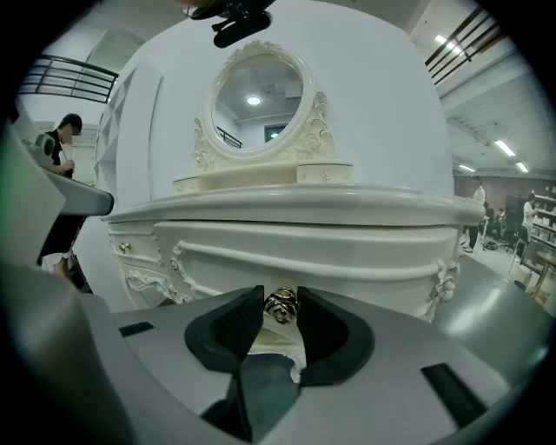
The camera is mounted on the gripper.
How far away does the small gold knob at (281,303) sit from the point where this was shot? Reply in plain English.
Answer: 3.8in from the camera.
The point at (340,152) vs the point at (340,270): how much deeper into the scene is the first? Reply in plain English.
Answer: 13.4in more distance.
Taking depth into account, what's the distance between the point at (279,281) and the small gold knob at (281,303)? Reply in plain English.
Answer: Looks like 0.8in.
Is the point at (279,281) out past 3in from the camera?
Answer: yes
